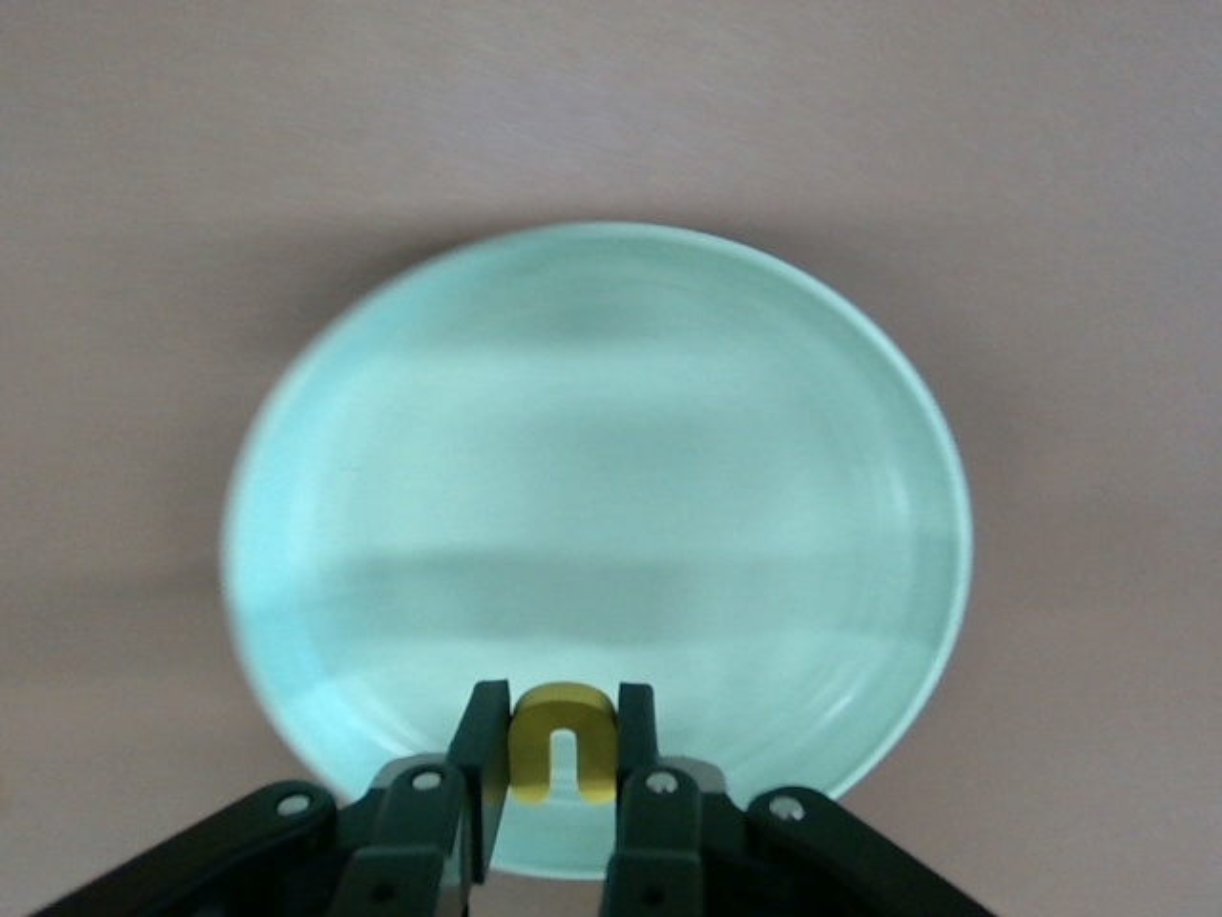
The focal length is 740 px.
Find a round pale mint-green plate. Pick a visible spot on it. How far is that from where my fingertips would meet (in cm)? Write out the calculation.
Where the fingertips would meet: pixel (567, 730), depth ≈ 16.4 cm
Round pale mint-green plate: pixel (600, 453), depth ≈ 20.6 cm
Forward = object depth − fingertip depth = 20.6 − 16.4 = 4.2 cm
Right of the fingertips ≈ 0.7 cm
Down from the fingertips ≈ -6.2 cm
Total distance = √(forward² + right² + down²) = √(4.2² + 0.7² + (-6.2)²) = 7.5 cm
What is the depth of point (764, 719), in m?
0.232
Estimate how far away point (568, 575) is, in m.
0.219
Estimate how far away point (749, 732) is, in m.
0.234
